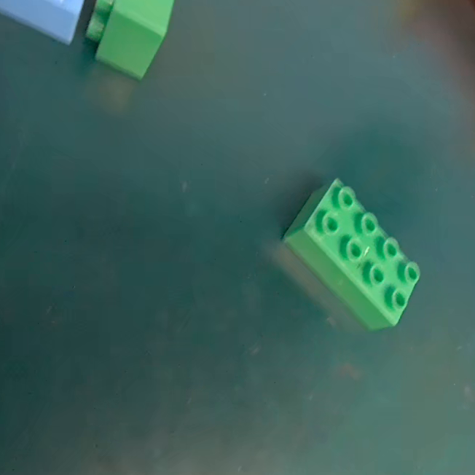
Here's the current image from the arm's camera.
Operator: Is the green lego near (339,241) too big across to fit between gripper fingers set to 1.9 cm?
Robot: yes
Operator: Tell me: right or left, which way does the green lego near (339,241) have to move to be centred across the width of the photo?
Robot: left
